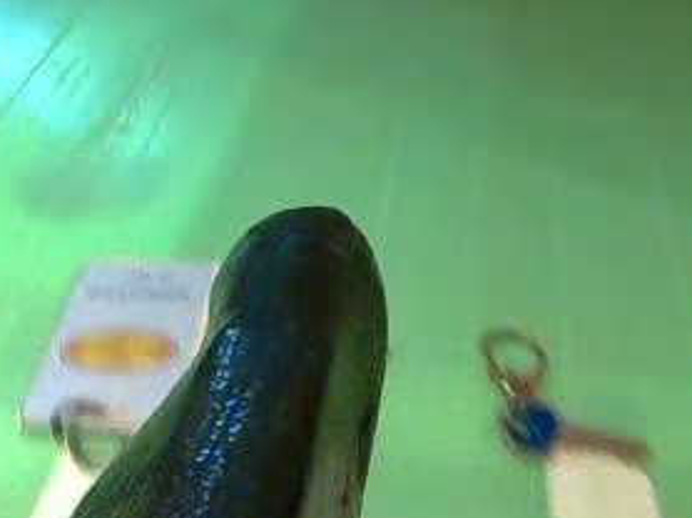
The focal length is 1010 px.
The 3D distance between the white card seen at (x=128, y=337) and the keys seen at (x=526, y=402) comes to five inches.
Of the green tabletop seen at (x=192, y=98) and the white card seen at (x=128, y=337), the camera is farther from the green tabletop.
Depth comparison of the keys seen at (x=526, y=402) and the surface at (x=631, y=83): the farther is the surface at (x=631, y=83).
